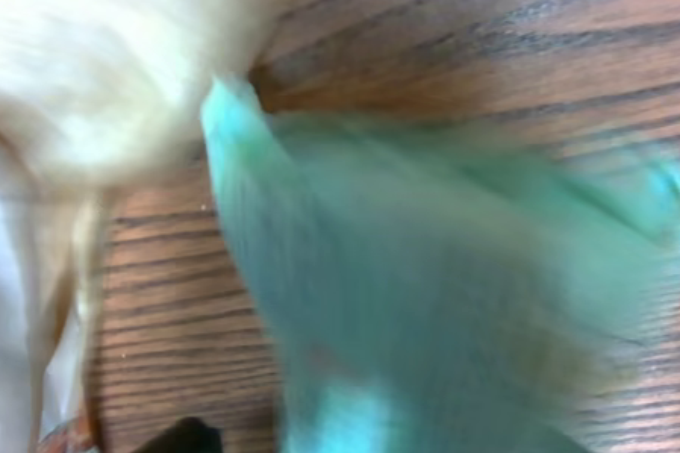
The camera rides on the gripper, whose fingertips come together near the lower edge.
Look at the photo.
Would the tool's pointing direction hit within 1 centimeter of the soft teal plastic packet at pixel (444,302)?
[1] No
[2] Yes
1
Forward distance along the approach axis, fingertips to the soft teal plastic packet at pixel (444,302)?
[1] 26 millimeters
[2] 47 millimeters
1
